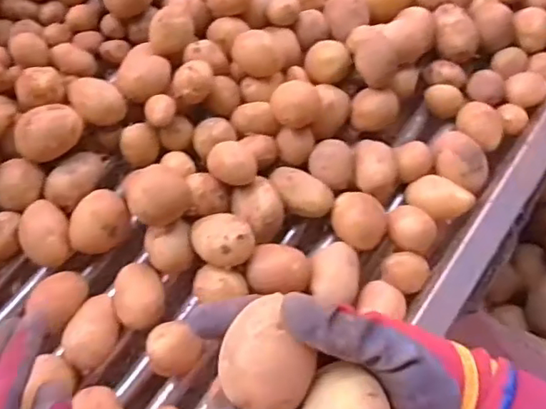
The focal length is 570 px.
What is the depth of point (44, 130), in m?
0.504
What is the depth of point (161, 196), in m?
0.465
